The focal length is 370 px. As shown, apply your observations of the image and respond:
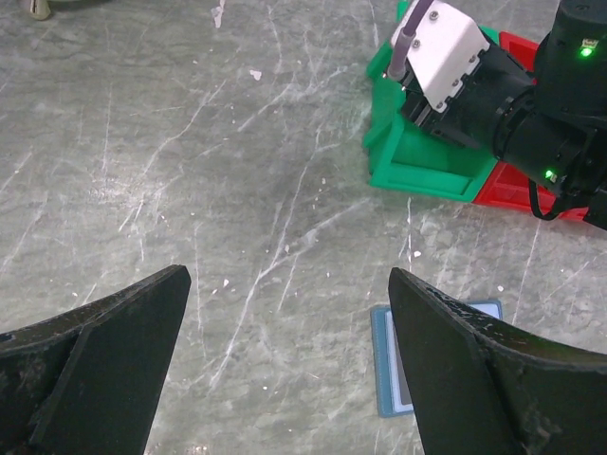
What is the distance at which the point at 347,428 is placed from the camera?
34.9cm

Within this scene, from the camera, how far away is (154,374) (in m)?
0.12

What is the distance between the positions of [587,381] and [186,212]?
33.5 cm

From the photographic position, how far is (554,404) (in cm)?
5.9

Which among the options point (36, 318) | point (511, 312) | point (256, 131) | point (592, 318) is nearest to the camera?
point (36, 318)

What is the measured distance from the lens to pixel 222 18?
40.0 centimetres

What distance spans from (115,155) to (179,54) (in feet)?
0.41

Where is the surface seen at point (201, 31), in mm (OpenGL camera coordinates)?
(-107, 210, -390)

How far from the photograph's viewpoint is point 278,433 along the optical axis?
333mm

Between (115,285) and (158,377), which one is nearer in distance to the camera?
(158,377)

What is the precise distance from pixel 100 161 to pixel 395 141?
274 millimetres

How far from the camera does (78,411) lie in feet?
0.26

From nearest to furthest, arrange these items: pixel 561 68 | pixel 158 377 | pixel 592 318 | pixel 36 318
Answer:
pixel 158 377 → pixel 561 68 → pixel 36 318 → pixel 592 318

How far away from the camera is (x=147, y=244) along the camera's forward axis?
1.101ft

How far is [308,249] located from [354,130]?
5.78 inches

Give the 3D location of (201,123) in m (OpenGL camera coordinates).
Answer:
(-0.101, 0.106, -0.371)

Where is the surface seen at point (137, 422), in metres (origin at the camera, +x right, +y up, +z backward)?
(-0.048, -0.056, -0.107)

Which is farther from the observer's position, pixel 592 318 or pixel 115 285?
pixel 592 318

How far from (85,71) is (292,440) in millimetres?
396

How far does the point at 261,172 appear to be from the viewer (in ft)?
1.24

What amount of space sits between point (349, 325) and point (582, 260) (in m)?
0.33

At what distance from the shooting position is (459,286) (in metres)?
0.41

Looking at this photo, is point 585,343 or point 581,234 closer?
point 585,343
